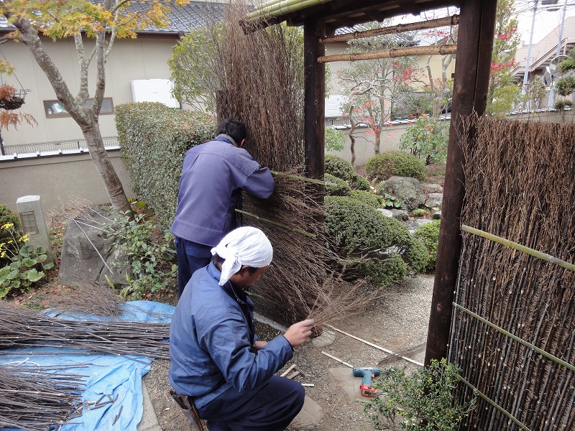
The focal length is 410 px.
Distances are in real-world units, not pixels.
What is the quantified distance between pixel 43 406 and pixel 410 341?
10.9 ft

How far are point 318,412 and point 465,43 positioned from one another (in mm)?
2803

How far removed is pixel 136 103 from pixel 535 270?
871 centimetres

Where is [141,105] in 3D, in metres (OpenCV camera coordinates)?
(-3.01, -2.27, 8.38)

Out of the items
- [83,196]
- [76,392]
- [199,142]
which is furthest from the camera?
[83,196]

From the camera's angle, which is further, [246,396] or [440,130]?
[440,130]

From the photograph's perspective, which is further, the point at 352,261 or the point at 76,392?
the point at 352,261

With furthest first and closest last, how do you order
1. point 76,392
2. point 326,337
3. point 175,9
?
1. point 175,9
2. point 326,337
3. point 76,392

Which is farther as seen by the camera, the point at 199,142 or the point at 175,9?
the point at 175,9

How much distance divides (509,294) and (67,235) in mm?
5671

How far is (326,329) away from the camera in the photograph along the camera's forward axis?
172 inches

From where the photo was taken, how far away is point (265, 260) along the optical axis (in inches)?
89.7

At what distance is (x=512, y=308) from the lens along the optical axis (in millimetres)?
2246

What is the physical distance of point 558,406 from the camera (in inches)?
81.7

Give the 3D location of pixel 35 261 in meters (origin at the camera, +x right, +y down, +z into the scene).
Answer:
(-3.60, 0.66, 5.82)

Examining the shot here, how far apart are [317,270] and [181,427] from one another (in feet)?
5.51

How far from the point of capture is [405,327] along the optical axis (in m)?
4.48

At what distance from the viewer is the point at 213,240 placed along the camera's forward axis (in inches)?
139

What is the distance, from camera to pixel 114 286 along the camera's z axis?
550 centimetres

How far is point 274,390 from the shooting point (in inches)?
99.6

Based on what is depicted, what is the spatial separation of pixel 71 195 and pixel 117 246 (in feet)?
12.7

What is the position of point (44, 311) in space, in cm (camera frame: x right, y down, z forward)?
(-273, 108, 460)

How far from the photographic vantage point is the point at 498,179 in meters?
2.22
